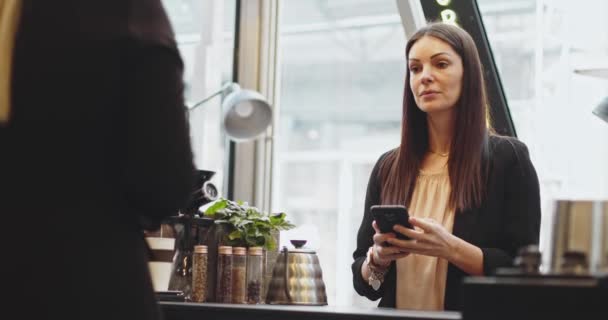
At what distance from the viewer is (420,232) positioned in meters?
2.40

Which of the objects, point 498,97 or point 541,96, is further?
point 541,96

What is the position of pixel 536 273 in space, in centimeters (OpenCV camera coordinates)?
(42, 21, 166)

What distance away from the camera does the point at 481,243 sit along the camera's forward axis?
2.57 m

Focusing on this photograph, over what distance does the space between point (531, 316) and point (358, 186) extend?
7.20 m

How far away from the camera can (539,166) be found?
186 inches

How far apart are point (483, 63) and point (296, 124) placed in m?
5.72

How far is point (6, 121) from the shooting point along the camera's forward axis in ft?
4.70

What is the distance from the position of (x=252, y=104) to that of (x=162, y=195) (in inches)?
127

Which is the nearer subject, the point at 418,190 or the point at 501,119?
the point at 418,190

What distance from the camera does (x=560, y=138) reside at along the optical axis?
17.3 ft

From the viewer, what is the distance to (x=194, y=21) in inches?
204

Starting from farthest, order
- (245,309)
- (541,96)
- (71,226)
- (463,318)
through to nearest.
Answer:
1. (541,96)
2. (245,309)
3. (463,318)
4. (71,226)

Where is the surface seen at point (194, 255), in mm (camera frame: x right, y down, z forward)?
(-343, 299, 2875)

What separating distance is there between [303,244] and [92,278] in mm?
1505

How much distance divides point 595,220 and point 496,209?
3.10ft

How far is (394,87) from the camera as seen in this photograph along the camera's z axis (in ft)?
29.9

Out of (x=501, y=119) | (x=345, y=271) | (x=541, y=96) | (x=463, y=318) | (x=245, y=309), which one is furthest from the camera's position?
(x=345, y=271)

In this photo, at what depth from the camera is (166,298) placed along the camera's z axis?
2.75 m

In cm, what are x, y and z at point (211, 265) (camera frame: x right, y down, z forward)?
(-29, 33, 288)

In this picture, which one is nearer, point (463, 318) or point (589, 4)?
point (463, 318)

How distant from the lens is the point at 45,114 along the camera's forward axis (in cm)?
143

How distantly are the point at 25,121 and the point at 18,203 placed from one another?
128mm
